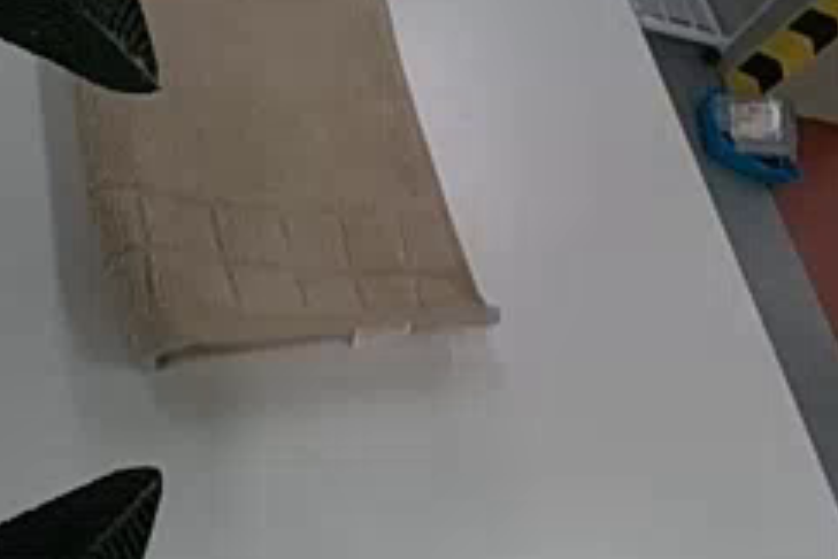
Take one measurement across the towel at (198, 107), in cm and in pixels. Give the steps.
Physical size ≈ 15.9 cm
Opposite edges: (76, 122), (405, 82)
Apparent size = √((405 − 76)² + (122 − 82)²) = 331 px
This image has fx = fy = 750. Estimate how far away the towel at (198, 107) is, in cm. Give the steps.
Depth = focal length × physical size ÷ apparent size = 750 × 15.9 ÷ 331 = 36.0 cm
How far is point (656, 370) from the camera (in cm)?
41.5
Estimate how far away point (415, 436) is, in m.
0.323
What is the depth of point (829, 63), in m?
2.240
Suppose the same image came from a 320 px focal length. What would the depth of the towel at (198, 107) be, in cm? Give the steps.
Depth = focal length × physical size ÷ apparent size = 320 × 15.9 ÷ 331 = 15.4 cm
